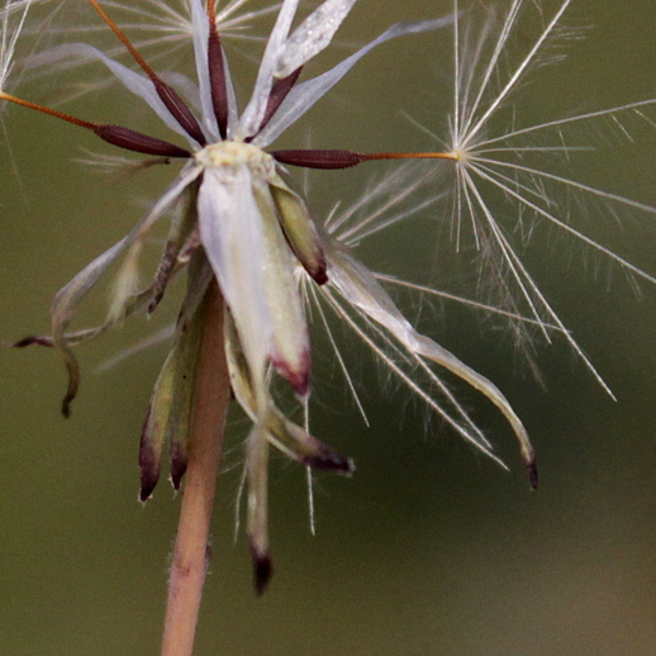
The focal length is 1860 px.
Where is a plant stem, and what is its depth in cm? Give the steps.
Position in the image: (196, 483)
Edge pixels: (179, 654), (215, 283)
Size in pixels = √((215 − 179)² + (654 − 283)²) = 373 px
True size ≈ 1.5 cm
Depth = focal length × true size ÷ size in pixels = 1860 × 1.5 ÷ 373 = 7.5 cm
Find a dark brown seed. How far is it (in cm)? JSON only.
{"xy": [318, 158], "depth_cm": 7.9}
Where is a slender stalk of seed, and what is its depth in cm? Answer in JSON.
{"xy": [210, 8], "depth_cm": 8.1}
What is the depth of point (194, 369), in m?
0.075
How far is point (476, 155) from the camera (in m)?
0.095
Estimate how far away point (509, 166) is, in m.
0.095
